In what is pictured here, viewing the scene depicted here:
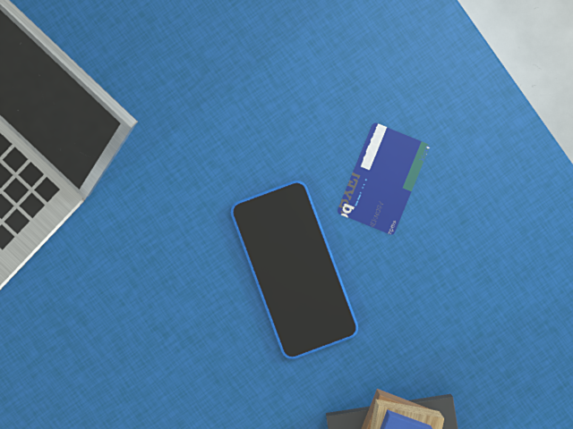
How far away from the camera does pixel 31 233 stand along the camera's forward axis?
1.711 meters

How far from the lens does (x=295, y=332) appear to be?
67.54 inches

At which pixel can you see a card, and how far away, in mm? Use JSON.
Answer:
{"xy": [383, 179], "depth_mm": 1722}

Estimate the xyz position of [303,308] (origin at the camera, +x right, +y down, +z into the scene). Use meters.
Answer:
(0.014, 0.082, 1.715)

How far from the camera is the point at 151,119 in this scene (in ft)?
5.649

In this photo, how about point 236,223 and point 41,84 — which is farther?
point 236,223

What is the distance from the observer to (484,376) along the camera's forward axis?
172.4cm

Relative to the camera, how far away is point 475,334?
1724 millimetres

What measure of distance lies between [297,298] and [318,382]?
2.99 inches

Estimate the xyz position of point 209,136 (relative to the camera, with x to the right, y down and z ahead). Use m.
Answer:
(-0.067, -0.068, 1.722)

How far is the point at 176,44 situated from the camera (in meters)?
1.721

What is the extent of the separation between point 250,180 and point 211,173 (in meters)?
0.034

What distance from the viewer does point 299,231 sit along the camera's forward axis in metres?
1.715

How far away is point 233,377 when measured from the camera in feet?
5.657

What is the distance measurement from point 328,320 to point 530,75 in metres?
0.873

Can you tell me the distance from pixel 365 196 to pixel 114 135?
259mm

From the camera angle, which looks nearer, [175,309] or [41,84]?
[41,84]
